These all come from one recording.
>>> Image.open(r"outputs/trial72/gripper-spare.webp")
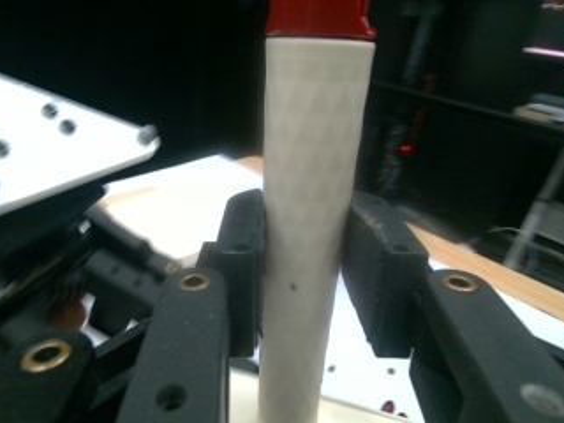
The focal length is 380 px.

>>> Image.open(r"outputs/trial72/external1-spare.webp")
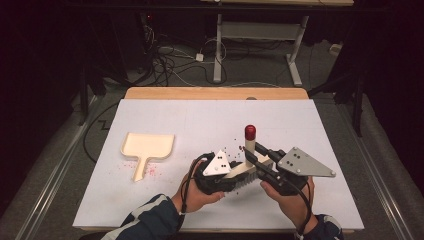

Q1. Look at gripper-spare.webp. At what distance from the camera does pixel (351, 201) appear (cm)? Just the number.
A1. 9.7

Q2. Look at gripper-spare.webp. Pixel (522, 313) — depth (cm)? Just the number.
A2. 41.4

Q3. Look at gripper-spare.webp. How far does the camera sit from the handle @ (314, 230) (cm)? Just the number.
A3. 9.2

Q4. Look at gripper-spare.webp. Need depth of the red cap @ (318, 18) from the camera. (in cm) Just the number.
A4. 7.7

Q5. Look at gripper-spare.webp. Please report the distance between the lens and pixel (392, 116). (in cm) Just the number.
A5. 190.1

